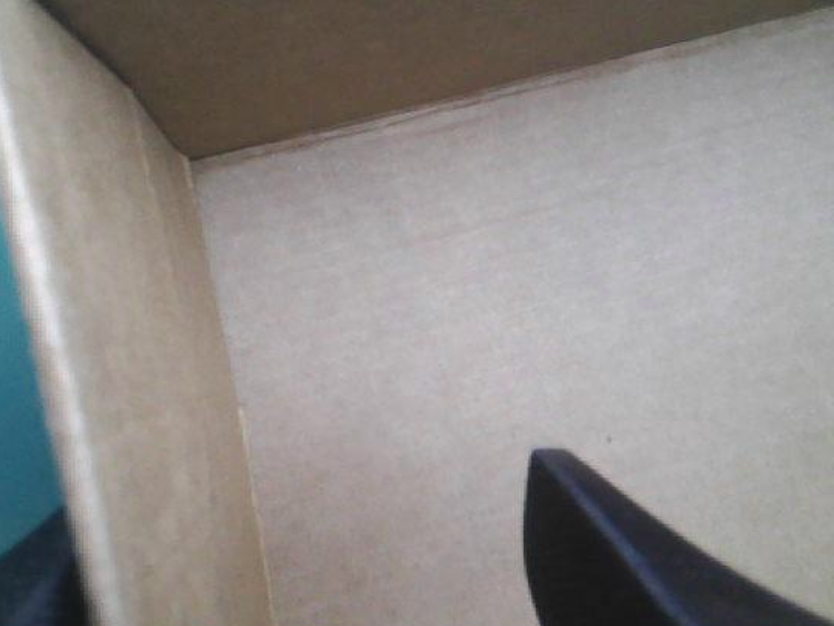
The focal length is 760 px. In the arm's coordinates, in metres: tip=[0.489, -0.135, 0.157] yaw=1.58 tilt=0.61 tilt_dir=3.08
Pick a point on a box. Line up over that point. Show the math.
Box: at (362, 238)
Spot straight below the gripper: (329, 504)
Error right in the picture ≈ 0.010 m
Error up in the picture ≈ 0.064 m
Picture right, in the arm's axes = (cos(yaw), sin(yaw)) = (cos(1.58), sin(1.58)) = (-0.009, 1.000)
Picture up, in the arm's axes = (-sin(yaw), cos(yaw)) = (-1.000, -0.009)
Move = error right × picture right + error up × picture up = 0.010 × (-0.009, 1.000) + 0.064 × (-1.000, -0.009) = (-0.064, 0.009) m
Target = tip + move = (0.489, -0.135) + (-0.064, 0.009) = (0.425, -0.126) m
Length of the move = √((-0.064)² + 0.009²) = 0.065 m
Lined up before moving (within 0.02 m)? 0.065 ≥ 0.02, so no
